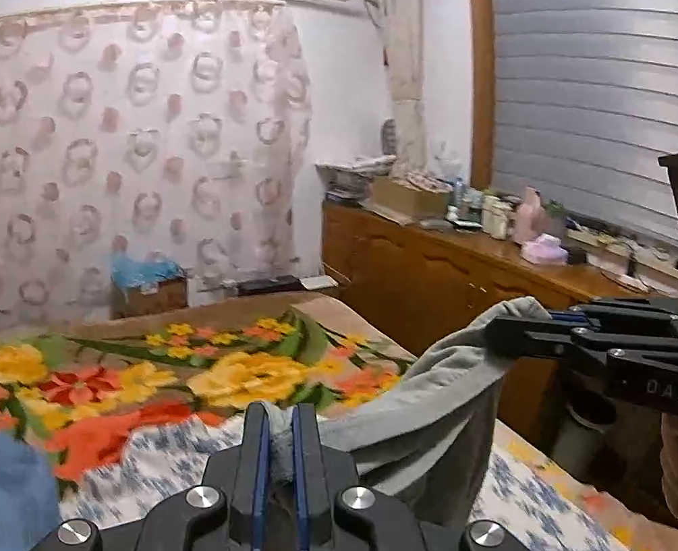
the point at column 277, row 39 camera depth (m): 1.8
measured depth of the point at column 123, row 400 (m): 0.8
the point at column 538, row 294 distance from the point at column 235, row 291 (m): 1.4
camera range to the point at column 59, row 457 (m): 0.6
closest to lens, the point at column 96, row 255 or the point at column 538, row 294: point at column 538, row 294
